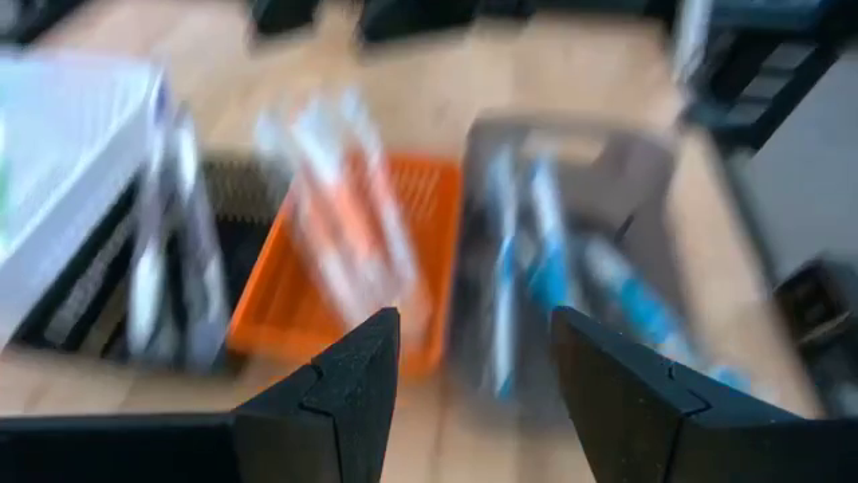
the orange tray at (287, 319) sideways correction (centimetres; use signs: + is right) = -10
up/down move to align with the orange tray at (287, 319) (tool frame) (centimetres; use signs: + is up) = -8
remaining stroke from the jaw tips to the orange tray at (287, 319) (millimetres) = 146
